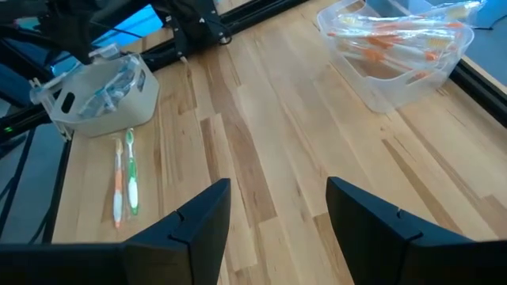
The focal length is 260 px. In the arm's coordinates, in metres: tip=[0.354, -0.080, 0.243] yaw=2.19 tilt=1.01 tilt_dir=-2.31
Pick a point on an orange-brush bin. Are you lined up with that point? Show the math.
Orange-brush bin: at (396, 55)
Where the gripper would land if lowered straight down: (335, 273)
Gap right in the picture ≈ 0.135 m
Gap up in the picture ≈ 0.261 m
Picture right, in the arm's axes = (cos(yaw), sin(yaw)) = (cos(2.19), sin(2.19)) = (-0.580, 0.814)
Picture up, in the arm's axes = (-sin(yaw), cos(yaw)) = (-0.814, -0.580)
Move = gap right × picture right + gap up × picture up = 0.135 × (-0.580, 0.814) + 0.261 × (-0.814, -0.580) = (-0.291, -0.041) m
Target = tip + move = (0.354, -0.080) + (-0.291, -0.041) = (0.063, -0.121) m
Distance to move = √((-0.291)² + (-0.041)²) = 0.294 m
Lined up (within 0.02 m)? 0.294 ≥ 0.02, so no
